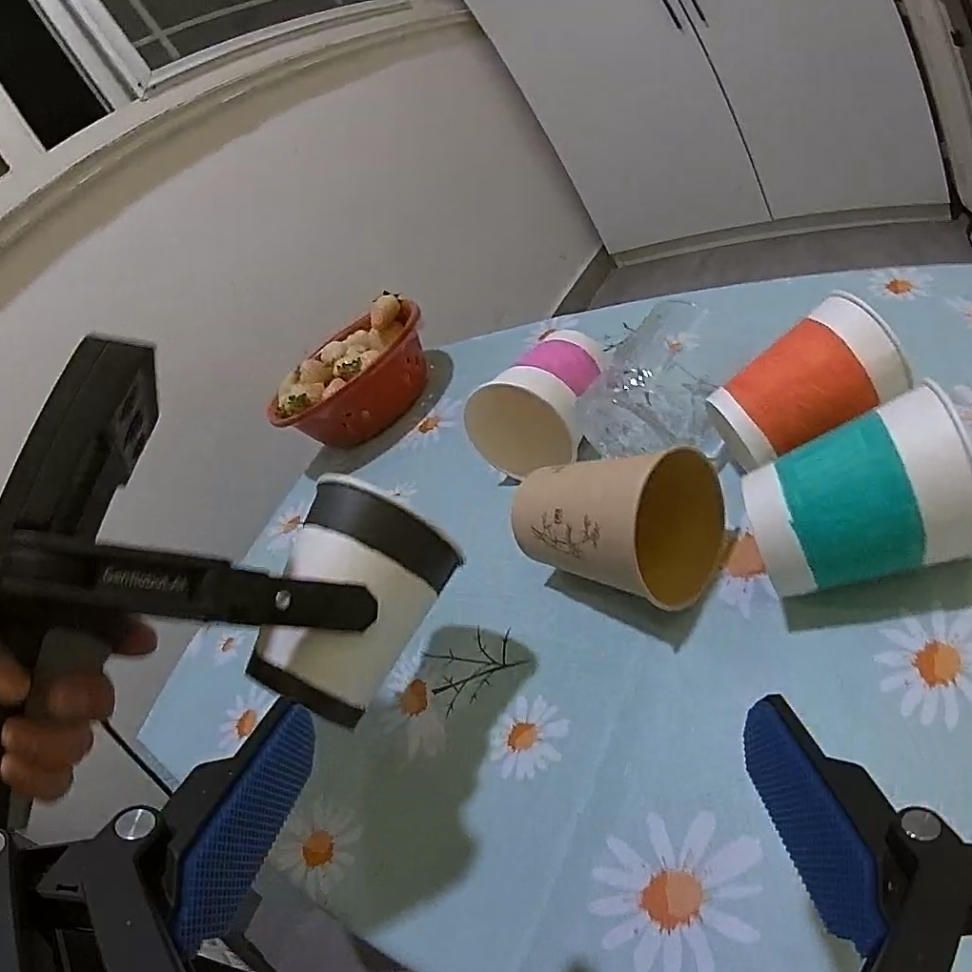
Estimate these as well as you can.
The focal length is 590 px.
Give a pixel on a pink-banded cup, and its distance along the optical axis in centimetres.
537,403, 33 cm
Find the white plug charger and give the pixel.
No white plug charger visible
Locate a kraft paper cup and estimate the distance from the camera (centimetres).
618,522, 23 cm
Locate the teal-banded cup with one point.
866,494
